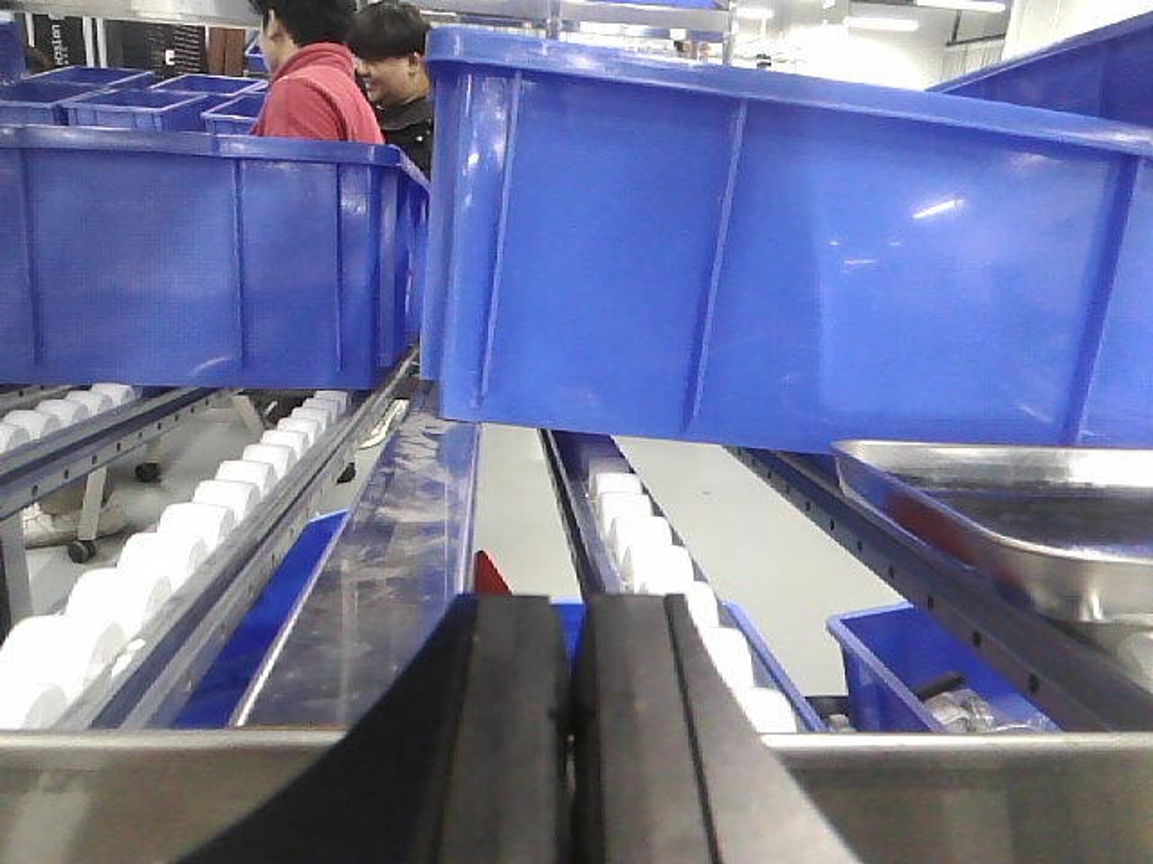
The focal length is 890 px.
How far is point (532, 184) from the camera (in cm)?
39.8
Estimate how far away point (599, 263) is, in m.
0.41
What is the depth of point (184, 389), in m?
0.70
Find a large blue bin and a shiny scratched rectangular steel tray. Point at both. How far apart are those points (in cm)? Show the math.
Large blue bin: pixel (703, 252), depth: about 41.4 cm
Shiny scratched rectangular steel tray: pixel (1051, 521), depth: about 40.4 cm
Gap in the image plane: about 19.8 cm
Depth gap = 41.4 - 40.4 = 1.0 cm
Total distance = sqrt(gap in the image plane^2 + depth gap^2) = sqrt(19.8^2 + 1.0^2) = 19.8 cm
